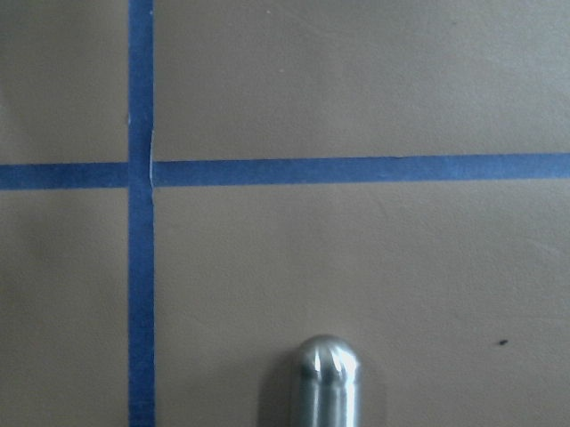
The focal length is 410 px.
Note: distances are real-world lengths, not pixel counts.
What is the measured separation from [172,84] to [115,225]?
5.8 centimetres

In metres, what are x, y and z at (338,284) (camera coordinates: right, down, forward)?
(0.020, 0.026, 0.157)

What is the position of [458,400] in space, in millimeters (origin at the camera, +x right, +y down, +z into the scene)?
(65, 69, 155)

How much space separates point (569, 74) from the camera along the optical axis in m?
0.16

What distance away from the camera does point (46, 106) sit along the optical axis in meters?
0.16

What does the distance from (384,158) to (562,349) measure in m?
0.10

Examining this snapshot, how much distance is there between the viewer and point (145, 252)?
15.6 centimetres

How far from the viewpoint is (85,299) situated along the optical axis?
0.15 meters

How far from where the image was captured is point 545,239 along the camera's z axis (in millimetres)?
159

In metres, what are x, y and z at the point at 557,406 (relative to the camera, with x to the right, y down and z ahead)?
(0.103, 0.072, 0.156)

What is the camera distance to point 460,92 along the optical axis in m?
0.16

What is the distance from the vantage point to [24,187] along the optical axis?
15.7 cm

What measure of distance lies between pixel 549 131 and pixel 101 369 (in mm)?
194

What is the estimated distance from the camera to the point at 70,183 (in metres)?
0.16

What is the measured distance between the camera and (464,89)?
16.2cm

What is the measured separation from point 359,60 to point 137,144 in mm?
92

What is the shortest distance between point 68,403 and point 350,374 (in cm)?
10.4

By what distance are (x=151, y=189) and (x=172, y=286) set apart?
0.122 feet
